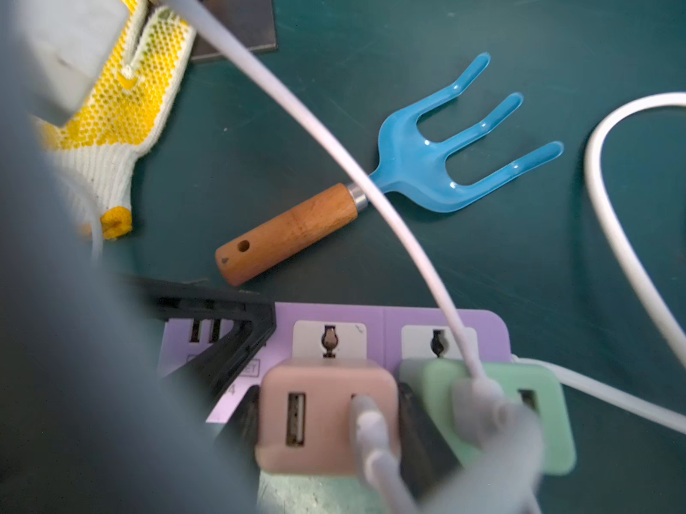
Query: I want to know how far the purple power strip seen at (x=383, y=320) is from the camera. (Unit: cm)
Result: Around 13.0 cm
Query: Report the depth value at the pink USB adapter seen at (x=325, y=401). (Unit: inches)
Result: Around 3.5 in
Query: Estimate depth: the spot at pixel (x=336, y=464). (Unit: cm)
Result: Around 8.6 cm
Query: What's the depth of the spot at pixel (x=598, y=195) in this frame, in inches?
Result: Around 7.2 in
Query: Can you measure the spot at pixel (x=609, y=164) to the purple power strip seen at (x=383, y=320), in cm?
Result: Around 18.1 cm
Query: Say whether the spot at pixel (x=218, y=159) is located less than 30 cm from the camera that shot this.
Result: Yes
